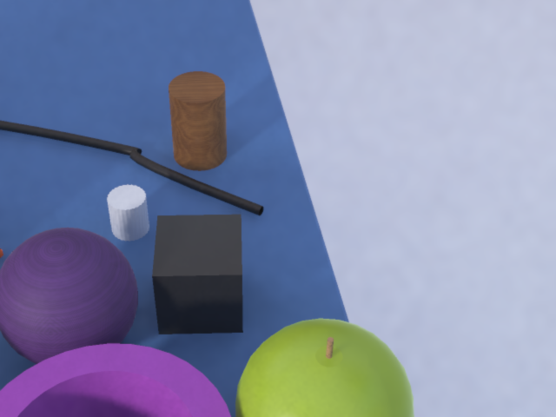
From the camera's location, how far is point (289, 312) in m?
0.445

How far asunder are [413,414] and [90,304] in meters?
0.147

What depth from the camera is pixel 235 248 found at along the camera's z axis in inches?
16.48

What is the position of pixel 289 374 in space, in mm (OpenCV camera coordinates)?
(5, 65, 334)

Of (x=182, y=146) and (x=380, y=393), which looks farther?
(x=182, y=146)

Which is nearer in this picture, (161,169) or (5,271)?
(5,271)

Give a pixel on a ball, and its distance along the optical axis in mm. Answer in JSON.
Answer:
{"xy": [65, 294], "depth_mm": 373}

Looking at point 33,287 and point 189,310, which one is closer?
point 33,287

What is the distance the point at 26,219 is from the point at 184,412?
19.6 centimetres

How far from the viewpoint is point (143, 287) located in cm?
45.6

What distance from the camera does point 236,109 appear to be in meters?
0.579

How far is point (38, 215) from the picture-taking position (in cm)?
49.7

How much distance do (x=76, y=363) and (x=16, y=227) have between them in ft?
0.510

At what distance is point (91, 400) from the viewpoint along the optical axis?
367 mm

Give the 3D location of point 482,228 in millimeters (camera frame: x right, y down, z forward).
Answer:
(436, 44, 1819)

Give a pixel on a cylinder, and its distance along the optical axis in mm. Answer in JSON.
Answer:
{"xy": [198, 120], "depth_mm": 504}

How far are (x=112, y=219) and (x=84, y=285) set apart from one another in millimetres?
103

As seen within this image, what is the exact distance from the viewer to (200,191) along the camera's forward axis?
0.512 m

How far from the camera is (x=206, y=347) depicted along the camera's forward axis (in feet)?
1.400
